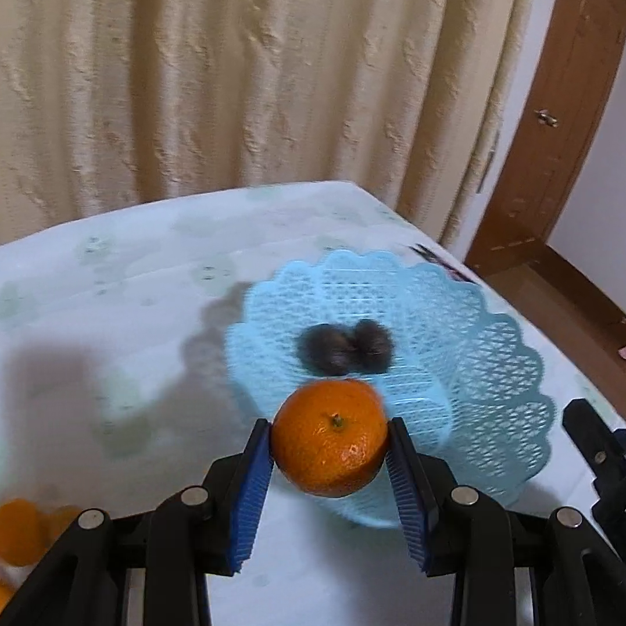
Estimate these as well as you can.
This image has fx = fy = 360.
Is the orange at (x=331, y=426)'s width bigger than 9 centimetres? Nope
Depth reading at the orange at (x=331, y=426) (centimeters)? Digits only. 10.7
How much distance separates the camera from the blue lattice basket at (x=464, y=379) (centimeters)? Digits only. 26.5
